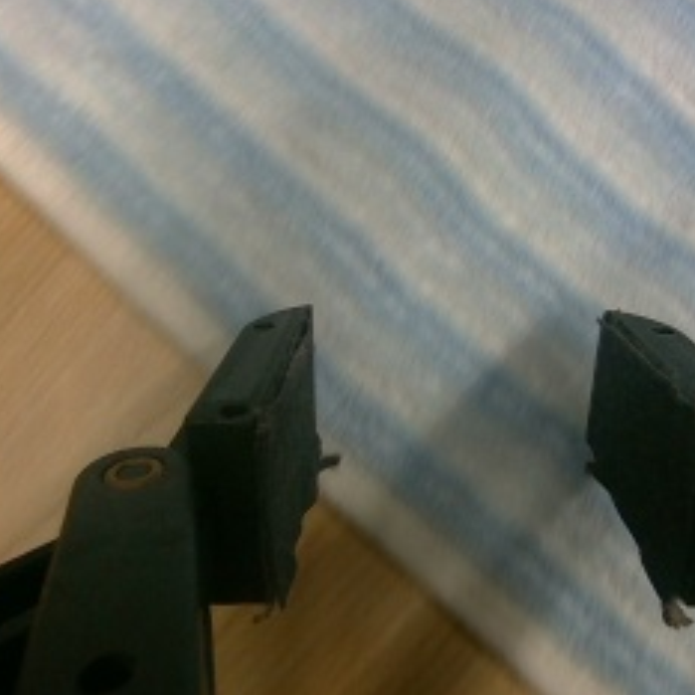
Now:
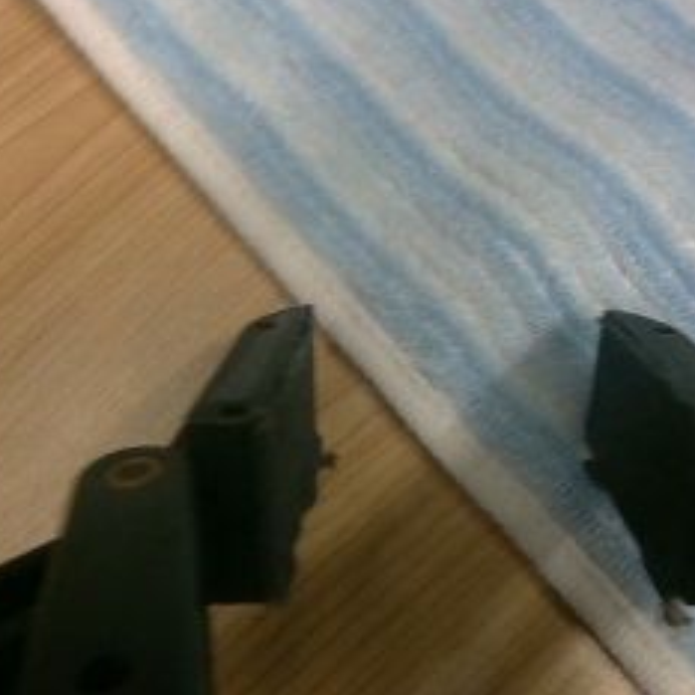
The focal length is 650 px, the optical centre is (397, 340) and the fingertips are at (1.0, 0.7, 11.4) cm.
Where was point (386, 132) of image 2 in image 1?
[213, 123]
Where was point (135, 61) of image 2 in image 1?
out of view
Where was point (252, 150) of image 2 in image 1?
[75, 153]
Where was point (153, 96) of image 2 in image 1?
out of view
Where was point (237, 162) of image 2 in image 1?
[62, 167]
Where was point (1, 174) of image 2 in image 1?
out of view
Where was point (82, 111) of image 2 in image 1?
out of view
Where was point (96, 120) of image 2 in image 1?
out of view
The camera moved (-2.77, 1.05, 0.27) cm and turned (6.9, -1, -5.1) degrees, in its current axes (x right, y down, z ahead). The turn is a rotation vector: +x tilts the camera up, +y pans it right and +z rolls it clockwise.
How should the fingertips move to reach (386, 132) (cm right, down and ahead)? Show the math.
In image 1: (213, 123)
Lens distortion: small
With the camera's turn undone = (213, 123) rotated by (-6.9, 1, 5.1) degrees = (247, 193)
Parallax in x = 247 - 386 = -139 px
Pixels from centre = 247 - 397 = -150 px
Depth = (focal length · move right - pixels from centre · move ahead) / parallax = (650 · (-2.77) - (-150) · 0.27) / (-139) = (-1800.5 - (-40.5)) / (-139) = -1760 / (-139) = 12.7 cm
Right of the camera = (x - centre x) · depth / focal length = (386 - 397) · 12.7 / 650 = -0.2 cm
Down from the camera = (y - centre y) · depth / focal length = (132 - 340) · 12.7 / 650 = -4.1 cm
Offset = (right, down, depth) - fingertips = (-0.2, -4.1, 12.7) - (1.0, 0.7, 11.4) = (-1.2, -4.8, 1.3) cm
Would the fingertips close on that exact spot? no
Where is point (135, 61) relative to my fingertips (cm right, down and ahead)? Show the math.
In image 1: out of view, so can't triangulate
Depth by eye ≈ 12.6 cm
Right of the camera = (x - centre x) · depth / focal length = (135 - 397) · 12.6 / 650 = -5.1 cm
Down from the camera = (y - centre y) · depth / focal length = (61 - 340) · 12.6 / 650 = -5.4 cm
Offset = (right, down, depth) - fingertips = (-5.1, -5.4, 12.6) - (1.0, 0.7, 11.4) = (-6.1, -6.1, 1.2) cm
Would the fingertips close on that exact spot? no
